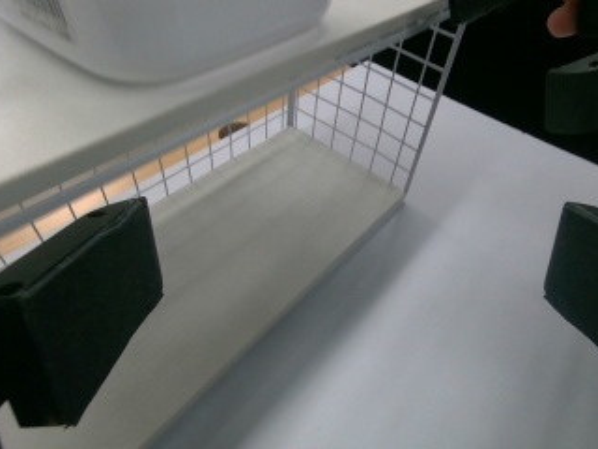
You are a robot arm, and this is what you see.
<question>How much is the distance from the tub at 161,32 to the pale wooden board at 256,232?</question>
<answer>~233 mm</answer>
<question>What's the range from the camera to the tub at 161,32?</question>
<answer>~124 mm</answer>
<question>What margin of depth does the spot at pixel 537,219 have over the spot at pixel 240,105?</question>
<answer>~247 mm</answer>
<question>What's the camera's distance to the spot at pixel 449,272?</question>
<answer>~349 mm</answer>
